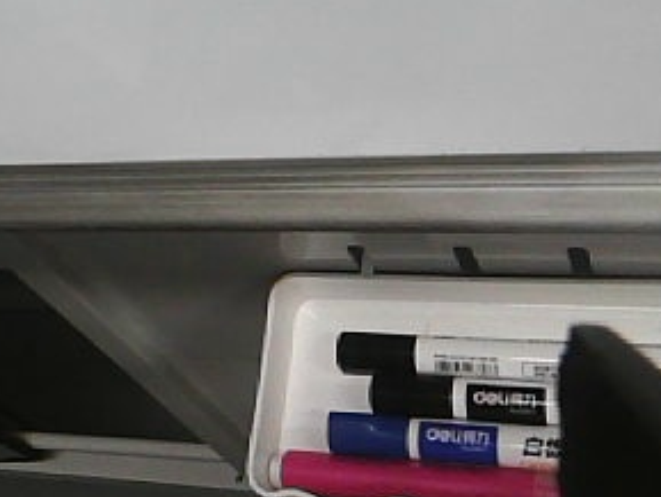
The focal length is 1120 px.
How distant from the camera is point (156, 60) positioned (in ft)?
0.969

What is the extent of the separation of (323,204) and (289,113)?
0.085 feet

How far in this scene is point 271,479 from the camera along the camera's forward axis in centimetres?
43.4

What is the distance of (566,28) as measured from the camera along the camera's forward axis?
0.260 metres

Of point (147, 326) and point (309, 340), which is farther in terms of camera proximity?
point (147, 326)

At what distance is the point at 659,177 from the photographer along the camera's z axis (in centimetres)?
26.7

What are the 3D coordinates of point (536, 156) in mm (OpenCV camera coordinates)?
(50, -22, 275)

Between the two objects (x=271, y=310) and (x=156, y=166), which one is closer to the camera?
(x=156, y=166)

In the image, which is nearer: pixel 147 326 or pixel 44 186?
pixel 44 186

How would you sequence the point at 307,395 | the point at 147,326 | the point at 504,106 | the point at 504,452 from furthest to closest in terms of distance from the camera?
1. the point at 147,326
2. the point at 307,395
3. the point at 504,452
4. the point at 504,106

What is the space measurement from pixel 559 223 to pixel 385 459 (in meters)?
0.176

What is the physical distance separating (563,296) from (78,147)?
0.646ft

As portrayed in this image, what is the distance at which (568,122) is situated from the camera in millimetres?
270

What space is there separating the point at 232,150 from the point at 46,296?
228 millimetres

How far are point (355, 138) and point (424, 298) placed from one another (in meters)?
0.164

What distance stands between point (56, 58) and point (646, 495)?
9.65 inches

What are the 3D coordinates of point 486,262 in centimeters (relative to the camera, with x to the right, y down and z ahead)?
(5.7, 0.5, 42.0)

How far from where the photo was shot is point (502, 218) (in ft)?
0.926

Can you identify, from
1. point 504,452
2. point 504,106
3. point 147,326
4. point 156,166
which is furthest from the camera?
point 147,326

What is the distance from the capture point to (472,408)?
422 millimetres

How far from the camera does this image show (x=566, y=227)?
279 millimetres

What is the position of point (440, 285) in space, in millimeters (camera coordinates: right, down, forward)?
(42, 14, 437)

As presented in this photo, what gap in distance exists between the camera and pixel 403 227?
29.1 cm
